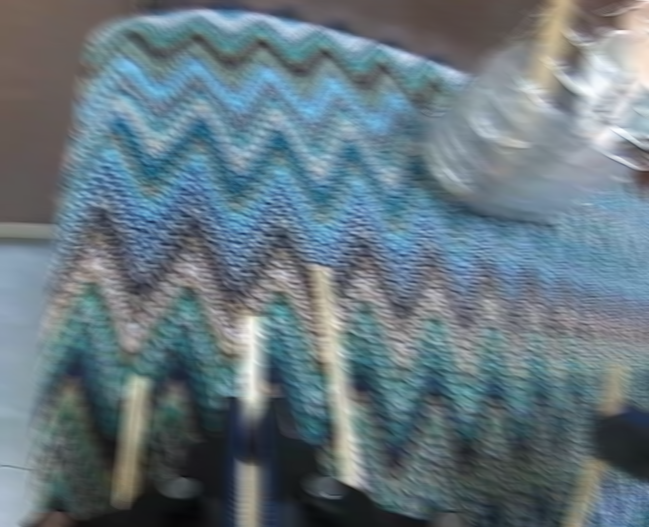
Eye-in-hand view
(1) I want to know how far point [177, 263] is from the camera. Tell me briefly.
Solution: About 16.0 centimetres.
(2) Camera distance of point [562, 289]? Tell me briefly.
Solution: Roughly 25.6 centimetres from the viewpoint.
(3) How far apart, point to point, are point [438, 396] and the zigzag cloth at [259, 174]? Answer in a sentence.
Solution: I get 14.0 centimetres.
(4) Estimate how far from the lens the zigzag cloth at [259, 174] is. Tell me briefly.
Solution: About 19.7 centimetres.
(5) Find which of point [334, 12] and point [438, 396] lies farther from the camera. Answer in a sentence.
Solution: That would be point [334, 12].
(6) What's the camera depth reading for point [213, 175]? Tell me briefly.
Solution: 18.5 centimetres, roughly.
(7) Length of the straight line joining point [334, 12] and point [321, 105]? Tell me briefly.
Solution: Estimated: 10.7 centimetres.
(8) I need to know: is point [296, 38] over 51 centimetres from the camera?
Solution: no
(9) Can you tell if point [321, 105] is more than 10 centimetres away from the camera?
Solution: yes
